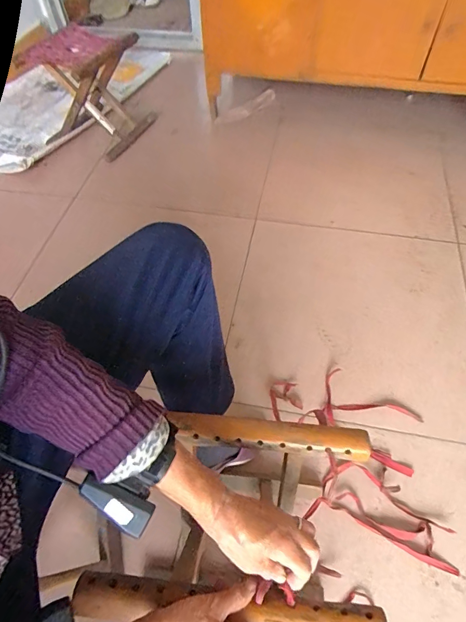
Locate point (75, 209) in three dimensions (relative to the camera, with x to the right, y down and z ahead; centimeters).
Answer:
(-53.1, -34.3, 128.6)

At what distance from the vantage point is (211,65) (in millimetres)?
1354

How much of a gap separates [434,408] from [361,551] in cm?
33.7

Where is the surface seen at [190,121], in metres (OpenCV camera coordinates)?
(-0.170, -0.756, 1.530)

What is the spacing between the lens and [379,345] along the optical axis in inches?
35.45

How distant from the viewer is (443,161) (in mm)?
1268

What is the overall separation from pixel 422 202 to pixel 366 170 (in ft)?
0.671

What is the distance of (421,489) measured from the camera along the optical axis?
720 millimetres

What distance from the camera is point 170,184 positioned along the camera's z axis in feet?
4.552

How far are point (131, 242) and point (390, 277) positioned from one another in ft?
2.517

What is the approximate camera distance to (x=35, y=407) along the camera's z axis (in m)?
0.305

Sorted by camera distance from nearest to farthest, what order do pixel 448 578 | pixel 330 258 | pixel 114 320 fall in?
pixel 114 320 → pixel 448 578 → pixel 330 258

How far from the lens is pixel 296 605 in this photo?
0.363m

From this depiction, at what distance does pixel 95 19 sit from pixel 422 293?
2.229 meters

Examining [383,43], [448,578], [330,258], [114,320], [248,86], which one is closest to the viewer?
[114,320]

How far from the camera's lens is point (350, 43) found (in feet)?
3.953

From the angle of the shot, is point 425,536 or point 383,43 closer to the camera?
point 425,536

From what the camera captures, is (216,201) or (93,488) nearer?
(93,488)

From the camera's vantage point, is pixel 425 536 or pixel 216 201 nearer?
pixel 425 536

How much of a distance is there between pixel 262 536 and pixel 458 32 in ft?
4.736

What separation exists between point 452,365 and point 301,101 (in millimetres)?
1166

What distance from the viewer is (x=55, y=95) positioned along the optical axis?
157.7cm

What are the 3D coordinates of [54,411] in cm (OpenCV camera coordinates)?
(-14.7, 8.3, 31.0)
